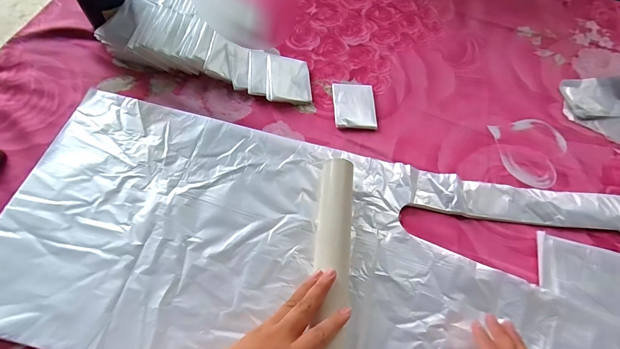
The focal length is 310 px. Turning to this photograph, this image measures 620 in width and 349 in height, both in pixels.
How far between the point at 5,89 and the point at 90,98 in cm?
12.4

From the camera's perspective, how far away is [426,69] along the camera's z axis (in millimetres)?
531

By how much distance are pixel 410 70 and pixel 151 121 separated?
0.415 m

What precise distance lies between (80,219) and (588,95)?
764 millimetres

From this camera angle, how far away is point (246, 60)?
0.481 metres

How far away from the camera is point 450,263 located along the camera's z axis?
37.1 cm

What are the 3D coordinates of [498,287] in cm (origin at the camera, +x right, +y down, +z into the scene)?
(21.9, 13.1, 36.1)

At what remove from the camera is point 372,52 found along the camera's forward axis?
539 millimetres

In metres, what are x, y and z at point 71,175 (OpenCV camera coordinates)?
(-0.295, 0.001, 0.386)

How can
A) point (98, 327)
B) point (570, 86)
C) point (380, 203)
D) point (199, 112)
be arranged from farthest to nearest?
1. point (570, 86)
2. point (199, 112)
3. point (380, 203)
4. point (98, 327)

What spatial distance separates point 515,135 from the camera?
0.478 metres

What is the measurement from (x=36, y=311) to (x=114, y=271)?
77mm

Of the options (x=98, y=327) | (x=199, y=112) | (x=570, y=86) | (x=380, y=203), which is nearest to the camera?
(x=98, y=327)

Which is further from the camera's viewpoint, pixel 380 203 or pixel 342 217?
pixel 380 203

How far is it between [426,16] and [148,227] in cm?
59.6

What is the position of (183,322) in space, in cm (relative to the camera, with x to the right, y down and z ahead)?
(-13.2, 15.5, 32.5)

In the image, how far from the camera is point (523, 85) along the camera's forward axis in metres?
0.526

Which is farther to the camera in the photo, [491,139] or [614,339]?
[491,139]

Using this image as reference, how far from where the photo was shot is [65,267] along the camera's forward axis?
0.339m

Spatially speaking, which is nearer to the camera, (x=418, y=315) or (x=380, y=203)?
(x=418, y=315)

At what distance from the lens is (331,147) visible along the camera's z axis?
44.3cm

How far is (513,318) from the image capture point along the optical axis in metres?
0.348

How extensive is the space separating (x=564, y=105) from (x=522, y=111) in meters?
0.073
